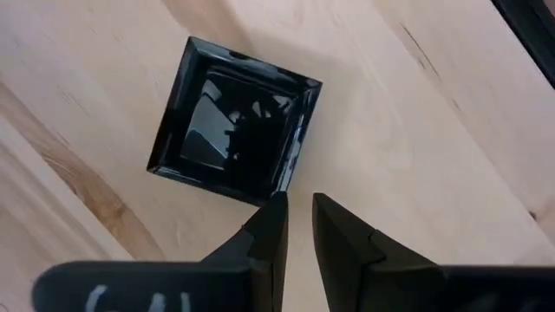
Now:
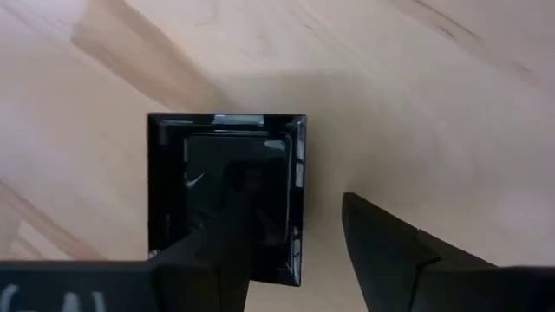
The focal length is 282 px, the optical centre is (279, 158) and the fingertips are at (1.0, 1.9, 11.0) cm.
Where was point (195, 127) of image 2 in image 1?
[221, 64]
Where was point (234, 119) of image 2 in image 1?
[260, 67]
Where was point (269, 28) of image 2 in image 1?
[305, 11]
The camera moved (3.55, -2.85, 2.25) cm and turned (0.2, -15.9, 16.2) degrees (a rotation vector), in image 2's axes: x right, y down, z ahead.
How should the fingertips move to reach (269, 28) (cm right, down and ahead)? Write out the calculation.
In image 1: (305, 11)
Lens distortion: small
Without the rotation = (305, 11) rotated by (-0.2, 15.9, -16.2) degrees = (341, -7)
Disparity in x = 341 - 269 = 72 px
Pixels from centre = 341 - 279 = 62 px
Depth = (focal length * move right - pixels from centre * move ahead) / disparity = (282 * 3.55 - 62 * 2.25) / 72 = (1001.1 - 139.5) / 72 = 861.6 / 72 = 12.0 cm
Right of the camera = (x - centre x) * depth / focal length = (269 - 279) * 12.0 / 282 = -0.4 cm
Down from the camera = (y - centre y) * depth / focal length = (28 - 158) * 12.0 / 282 = -5.5 cm
From the fingertips = (right, down, depth) - fingertips = (-0.4, -5.5, 12.0) - (1.0, 1.9, 11.0) = (-1.4, -7.4, 1.0) cm
Between the fingers? no
